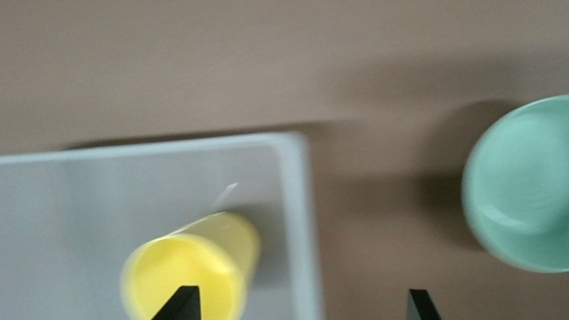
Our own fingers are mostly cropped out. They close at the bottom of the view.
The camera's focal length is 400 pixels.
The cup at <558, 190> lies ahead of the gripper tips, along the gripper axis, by 14.8 cm.
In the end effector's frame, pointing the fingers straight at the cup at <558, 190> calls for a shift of 18.8 cm to the right and 2.8 cm up.
